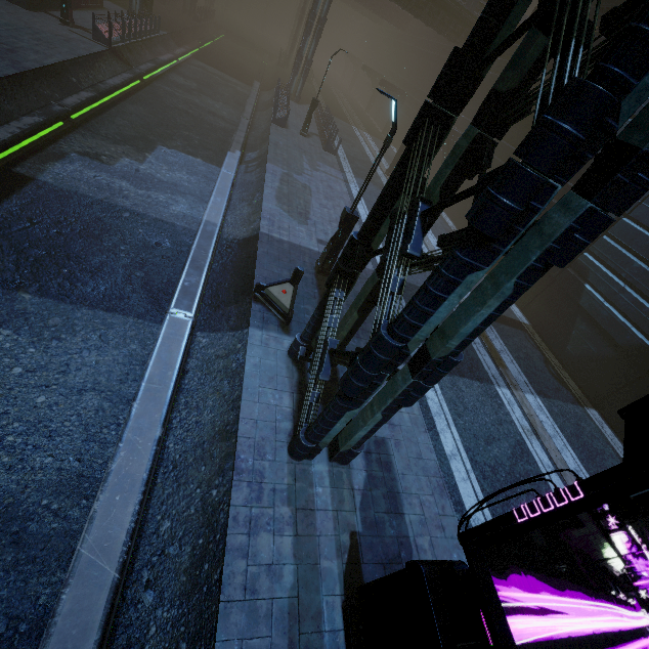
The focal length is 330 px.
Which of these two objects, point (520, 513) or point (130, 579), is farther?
point (130, 579)

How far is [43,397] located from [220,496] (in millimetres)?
4097

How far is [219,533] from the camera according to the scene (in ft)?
17.8

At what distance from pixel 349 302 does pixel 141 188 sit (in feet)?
30.7

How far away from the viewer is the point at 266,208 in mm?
13783

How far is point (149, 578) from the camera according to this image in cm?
523

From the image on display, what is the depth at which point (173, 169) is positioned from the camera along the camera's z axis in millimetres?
14995

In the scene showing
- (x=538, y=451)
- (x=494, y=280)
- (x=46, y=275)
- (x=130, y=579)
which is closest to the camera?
(x=494, y=280)

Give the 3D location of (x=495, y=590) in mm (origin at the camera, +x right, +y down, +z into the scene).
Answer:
(1712, 2655, 3270)

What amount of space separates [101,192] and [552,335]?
805 inches

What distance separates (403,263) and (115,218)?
417 inches

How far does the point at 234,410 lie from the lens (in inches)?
277

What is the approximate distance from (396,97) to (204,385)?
43216mm

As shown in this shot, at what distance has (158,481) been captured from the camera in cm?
627

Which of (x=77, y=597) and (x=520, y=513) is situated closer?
(x=520, y=513)

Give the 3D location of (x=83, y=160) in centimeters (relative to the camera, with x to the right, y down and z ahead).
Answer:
(-924, -629, 1255)

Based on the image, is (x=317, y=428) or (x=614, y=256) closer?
(x=317, y=428)

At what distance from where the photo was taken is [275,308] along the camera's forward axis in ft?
30.9

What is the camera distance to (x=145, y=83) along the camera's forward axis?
21.0m

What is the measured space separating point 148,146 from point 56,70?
16.9 feet

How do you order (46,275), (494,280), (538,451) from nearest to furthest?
(494,280)
(46,275)
(538,451)

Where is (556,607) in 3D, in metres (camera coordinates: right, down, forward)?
(1.98, 2.41, 2.79)

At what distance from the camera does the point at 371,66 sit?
55.1 m
